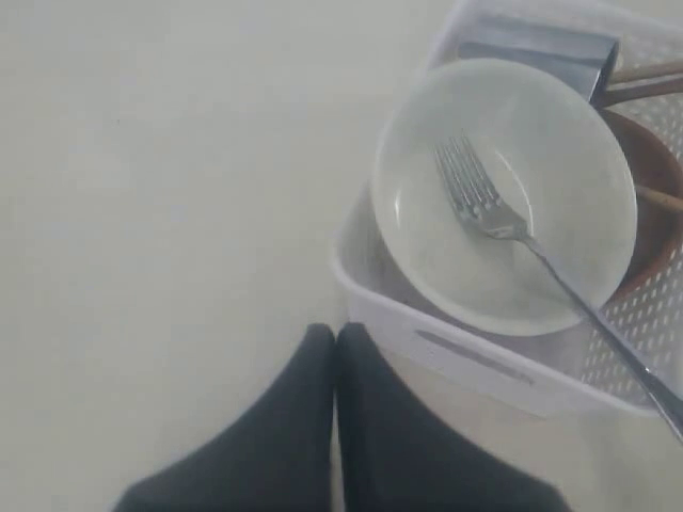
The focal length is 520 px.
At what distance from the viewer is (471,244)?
270 millimetres

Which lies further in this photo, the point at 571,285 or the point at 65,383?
the point at 65,383

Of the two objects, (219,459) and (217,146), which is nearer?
(219,459)

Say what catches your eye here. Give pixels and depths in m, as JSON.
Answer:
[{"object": "bowl", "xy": [470, 268], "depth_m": 0.265}, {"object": "basket", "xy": [480, 368], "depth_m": 0.245}]

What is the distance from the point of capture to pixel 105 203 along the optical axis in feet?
1.10

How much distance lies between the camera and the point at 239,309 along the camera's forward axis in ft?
1.00

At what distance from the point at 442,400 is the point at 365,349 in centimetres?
20.0

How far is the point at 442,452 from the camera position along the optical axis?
66 mm

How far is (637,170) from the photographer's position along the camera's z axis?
0.910 ft

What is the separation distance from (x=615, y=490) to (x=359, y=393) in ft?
0.82

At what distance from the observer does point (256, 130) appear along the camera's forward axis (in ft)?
1.19

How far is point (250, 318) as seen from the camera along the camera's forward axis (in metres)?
0.30

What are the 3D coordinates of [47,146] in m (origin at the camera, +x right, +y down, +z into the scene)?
(-0.196, -0.057, 0.355)

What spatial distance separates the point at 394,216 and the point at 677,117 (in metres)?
0.18

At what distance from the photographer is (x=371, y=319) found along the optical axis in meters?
0.25

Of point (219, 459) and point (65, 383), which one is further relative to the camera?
point (65, 383)

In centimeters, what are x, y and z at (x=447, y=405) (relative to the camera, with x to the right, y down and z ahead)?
(5.8, 9.3, 28.3)

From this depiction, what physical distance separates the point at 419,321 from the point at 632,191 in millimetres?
117
